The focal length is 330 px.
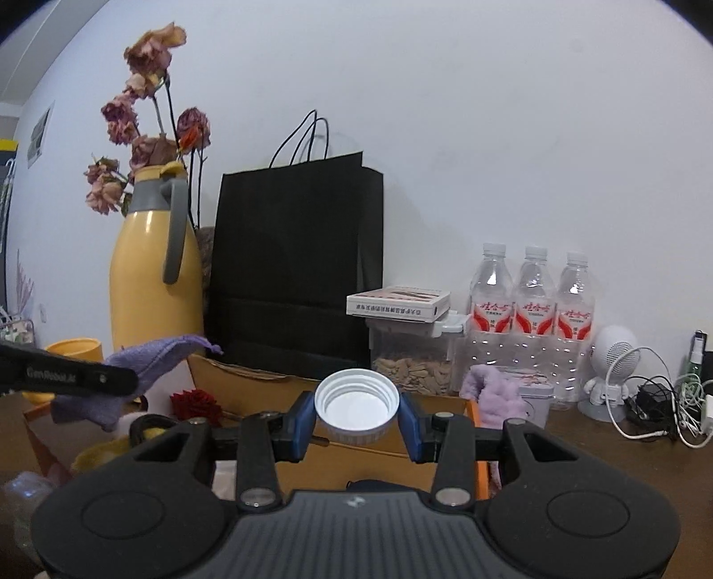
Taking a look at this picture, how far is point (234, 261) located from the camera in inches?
18.55

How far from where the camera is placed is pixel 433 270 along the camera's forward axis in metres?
0.48

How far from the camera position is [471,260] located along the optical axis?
46.2 cm

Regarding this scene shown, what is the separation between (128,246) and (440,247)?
434mm

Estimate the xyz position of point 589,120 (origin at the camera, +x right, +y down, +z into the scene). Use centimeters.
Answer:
(36.7, -31.9, 35.2)

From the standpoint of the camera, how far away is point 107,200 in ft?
1.38

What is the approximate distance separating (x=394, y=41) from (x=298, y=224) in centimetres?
39.2

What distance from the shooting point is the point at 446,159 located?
44.7cm

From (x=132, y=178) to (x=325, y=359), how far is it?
0.42m

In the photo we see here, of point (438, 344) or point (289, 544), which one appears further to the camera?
point (438, 344)

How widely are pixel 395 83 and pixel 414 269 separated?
32.2cm

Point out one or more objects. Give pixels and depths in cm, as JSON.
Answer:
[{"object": "white screw cap", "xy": [357, 408], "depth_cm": 14.0}, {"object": "red fabric rose", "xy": [196, 403], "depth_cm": 31.8}, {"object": "small white fan", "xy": [617, 372], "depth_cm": 34.7}, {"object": "black paper bag", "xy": [294, 272], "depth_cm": 43.5}, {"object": "seed container", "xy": [415, 361], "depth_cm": 38.2}]

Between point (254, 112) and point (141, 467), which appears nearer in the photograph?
point (141, 467)

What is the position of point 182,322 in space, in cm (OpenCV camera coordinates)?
(-22.1, 0.1, 38.0)

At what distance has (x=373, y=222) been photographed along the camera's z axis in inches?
17.31

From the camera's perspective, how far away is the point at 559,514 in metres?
0.04

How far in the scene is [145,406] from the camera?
11.38 inches
